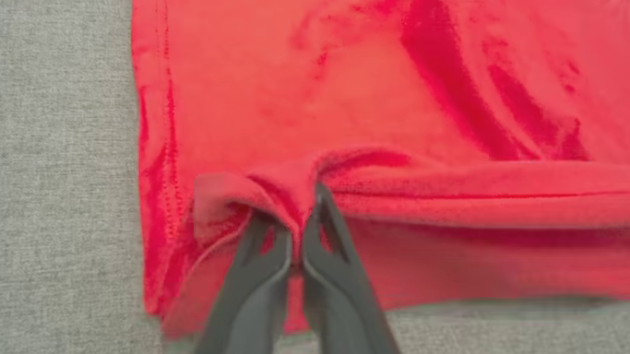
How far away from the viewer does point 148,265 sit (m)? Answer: 0.162
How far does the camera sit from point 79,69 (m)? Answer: 0.196
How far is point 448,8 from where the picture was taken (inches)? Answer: 9.8
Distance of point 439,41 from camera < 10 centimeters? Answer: no
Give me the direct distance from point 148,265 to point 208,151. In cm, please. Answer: 5.4
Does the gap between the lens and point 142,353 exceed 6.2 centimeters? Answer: yes
